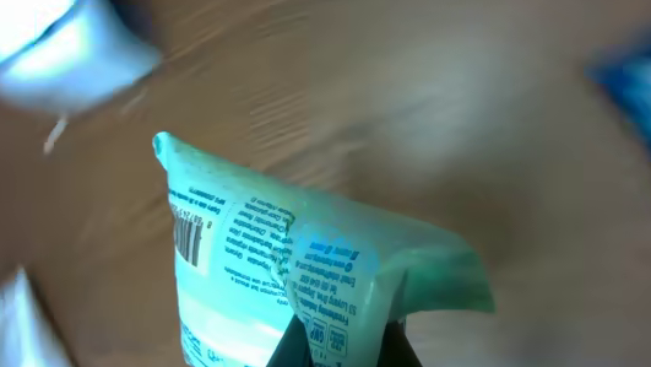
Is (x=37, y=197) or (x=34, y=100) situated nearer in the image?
(x=34, y=100)

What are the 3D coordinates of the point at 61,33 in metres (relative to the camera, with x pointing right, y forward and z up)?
(-0.175, 0.271, 0.100)

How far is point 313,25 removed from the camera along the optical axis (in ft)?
0.913

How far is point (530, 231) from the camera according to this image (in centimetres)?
24.2

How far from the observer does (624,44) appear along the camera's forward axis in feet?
0.715

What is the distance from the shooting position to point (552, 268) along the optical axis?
0.240 meters

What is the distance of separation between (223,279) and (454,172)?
18.8cm

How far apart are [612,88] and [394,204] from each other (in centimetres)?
14.6

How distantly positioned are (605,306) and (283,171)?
0.226 metres

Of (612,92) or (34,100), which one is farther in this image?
(34,100)

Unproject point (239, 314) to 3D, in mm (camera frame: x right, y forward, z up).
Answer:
(-22, 103, -34)

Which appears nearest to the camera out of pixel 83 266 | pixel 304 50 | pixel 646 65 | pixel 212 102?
pixel 646 65

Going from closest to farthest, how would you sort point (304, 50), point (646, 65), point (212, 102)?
point (646, 65)
point (304, 50)
point (212, 102)

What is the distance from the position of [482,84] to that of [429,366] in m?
0.192

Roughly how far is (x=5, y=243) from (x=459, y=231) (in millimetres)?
421

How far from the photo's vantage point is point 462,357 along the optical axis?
262 millimetres

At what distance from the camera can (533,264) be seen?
24.3cm

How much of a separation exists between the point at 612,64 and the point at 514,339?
0.178m

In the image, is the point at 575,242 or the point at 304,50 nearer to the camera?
the point at 575,242

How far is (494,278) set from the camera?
25.1 cm

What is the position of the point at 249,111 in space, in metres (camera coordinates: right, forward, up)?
(-0.056, 0.300, 0.054)

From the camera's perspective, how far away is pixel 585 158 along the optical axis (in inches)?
9.01

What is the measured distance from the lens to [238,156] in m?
0.306
